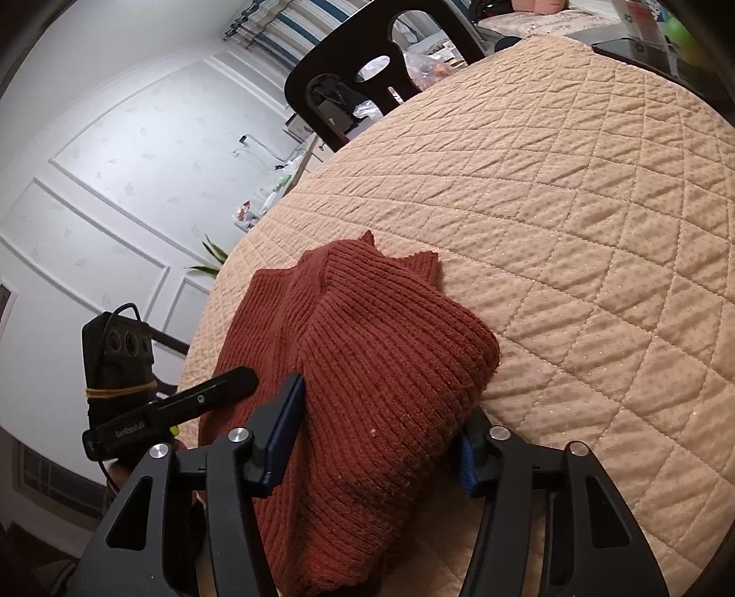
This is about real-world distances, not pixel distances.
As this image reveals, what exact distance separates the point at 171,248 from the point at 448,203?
1783 millimetres

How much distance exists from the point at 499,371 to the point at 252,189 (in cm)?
237.8

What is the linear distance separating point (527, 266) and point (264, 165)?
2.656 meters

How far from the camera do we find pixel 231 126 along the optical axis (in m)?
2.028

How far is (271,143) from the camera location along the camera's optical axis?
7.797 feet

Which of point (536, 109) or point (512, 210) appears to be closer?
point (512, 210)

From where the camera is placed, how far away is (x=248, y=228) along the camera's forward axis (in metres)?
1.718

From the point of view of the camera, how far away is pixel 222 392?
5.94 inches

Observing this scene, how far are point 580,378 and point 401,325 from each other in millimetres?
67

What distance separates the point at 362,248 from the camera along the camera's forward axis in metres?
0.137

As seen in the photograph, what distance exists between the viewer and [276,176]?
2141 mm

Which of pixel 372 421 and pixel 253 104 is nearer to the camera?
pixel 372 421

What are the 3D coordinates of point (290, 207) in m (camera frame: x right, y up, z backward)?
(-0.125, 0.169, -0.443)

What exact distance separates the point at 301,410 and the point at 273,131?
3.173 m

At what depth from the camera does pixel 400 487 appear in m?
0.073

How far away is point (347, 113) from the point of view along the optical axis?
9.801ft

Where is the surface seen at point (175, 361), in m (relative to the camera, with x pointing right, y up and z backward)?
(-1.033, -0.291, -1.275)

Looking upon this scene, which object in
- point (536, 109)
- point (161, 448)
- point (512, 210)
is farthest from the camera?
point (536, 109)

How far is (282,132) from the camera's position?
256.0cm

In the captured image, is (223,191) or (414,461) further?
(223,191)

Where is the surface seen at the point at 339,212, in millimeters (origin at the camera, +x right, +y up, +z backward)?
(-28, 102, -290)

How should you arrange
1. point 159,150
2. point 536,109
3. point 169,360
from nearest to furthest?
point 536,109
point 169,360
point 159,150

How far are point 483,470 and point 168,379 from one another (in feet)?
5.299
